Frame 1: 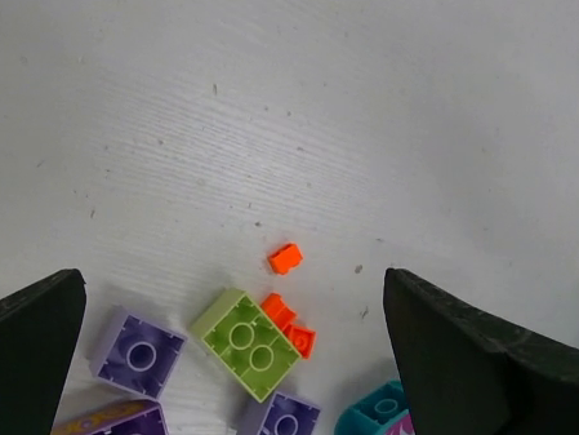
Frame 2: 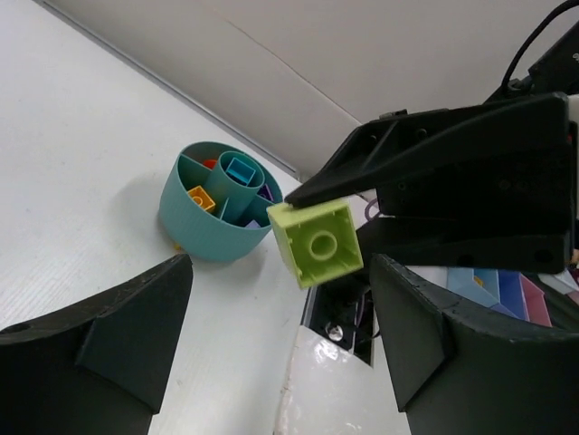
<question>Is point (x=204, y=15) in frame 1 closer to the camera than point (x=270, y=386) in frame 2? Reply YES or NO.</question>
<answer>YES</answer>
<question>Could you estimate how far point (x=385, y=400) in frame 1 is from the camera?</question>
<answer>~11.7 in</answer>
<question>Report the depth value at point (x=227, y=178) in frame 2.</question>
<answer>~16.3 in</answer>
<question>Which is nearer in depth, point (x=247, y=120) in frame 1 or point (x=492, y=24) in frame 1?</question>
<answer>Point (x=247, y=120) in frame 1</answer>
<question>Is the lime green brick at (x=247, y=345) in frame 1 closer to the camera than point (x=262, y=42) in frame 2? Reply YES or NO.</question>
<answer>YES</answer>
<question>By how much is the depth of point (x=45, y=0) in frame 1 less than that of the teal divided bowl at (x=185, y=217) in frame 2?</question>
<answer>7.7 in</answer>
